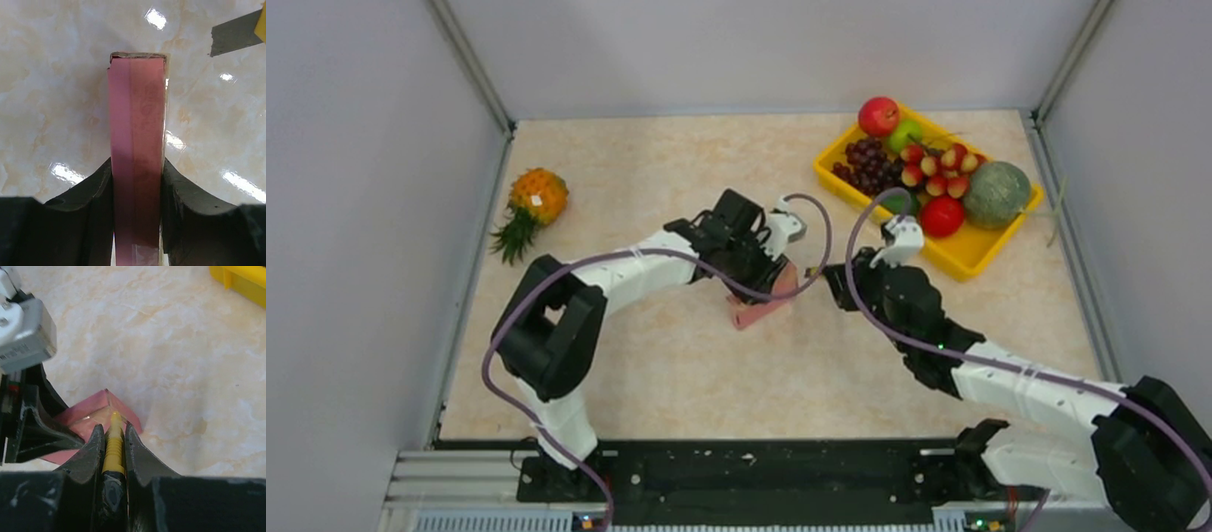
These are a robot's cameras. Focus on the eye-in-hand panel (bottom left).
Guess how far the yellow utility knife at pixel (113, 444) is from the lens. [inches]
4.4 inches from the camera.
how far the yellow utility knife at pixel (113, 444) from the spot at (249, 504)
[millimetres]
Close to 85 millimetres.
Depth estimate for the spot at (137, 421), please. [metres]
It's roughly 0.286 metres from the lens.
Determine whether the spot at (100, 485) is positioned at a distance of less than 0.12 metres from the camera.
yes
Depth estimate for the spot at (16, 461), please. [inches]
Estimated at 8.5 inches.
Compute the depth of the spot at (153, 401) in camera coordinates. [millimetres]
Around 296 millimetres.
